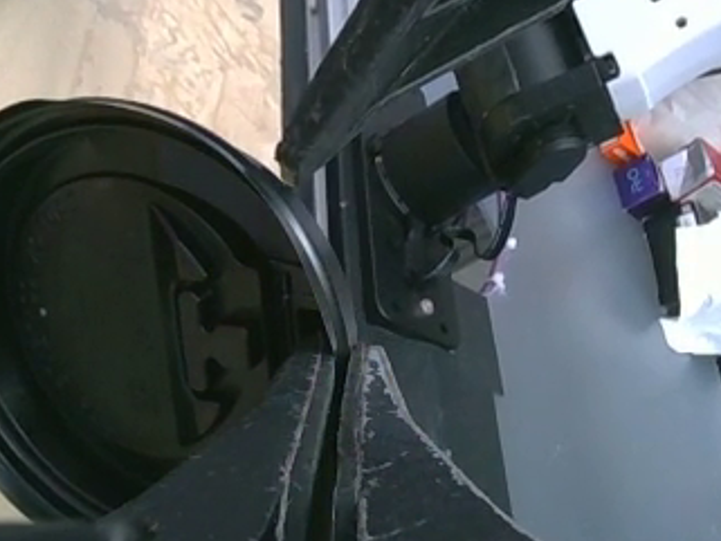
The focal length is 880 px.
**Question:** Estimate the true distance between the point at (544, 470) and the point at (216, 346). (in millimeters) Leave out the unit.
**Answer:** 393

**Question:** Can you tell how far the point at (423, 490) is from the camera (millimeters)? Leave out the unit.
**Answer:** 86

**Question:** The point at (544, 470) or the point at (295, 326), which one's closer?
**Answer:** point at (295, 326)

**Question:** What's the depth to the point at (79, 243) (millimeters)? Leave out the unit.
**Answer:** 166

**Question:** If you measured from the camera, would the point at (677, 138) or the point at (216, 346) be closer?
**Answer:** point at (216, 346)

**Question:** If you stretched a string from the point at (677, 138) straight to the point at (79, 243), how long would it be (millimeters)? Leave out the unit.
**Answer:** 747

